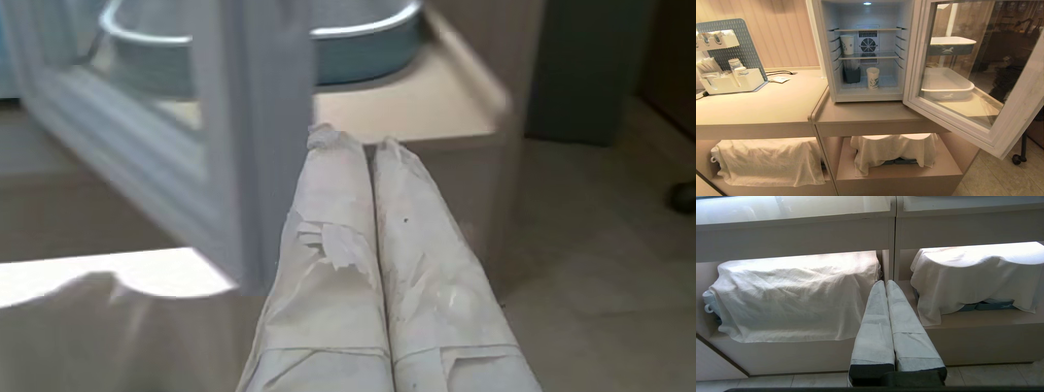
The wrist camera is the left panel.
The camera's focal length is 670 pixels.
(1) depth from camera for the door at (252, 41)
Solution: approximately 0.32 metres
(2) Looking at this photo, what's the depth of the spot at pixel (546, 321)?
Solution: approximately 1.69 metres
(3) Judge whether the spot at pixel (534, 21) lies more than 0.6 metres away from the camera.
Solution: yep
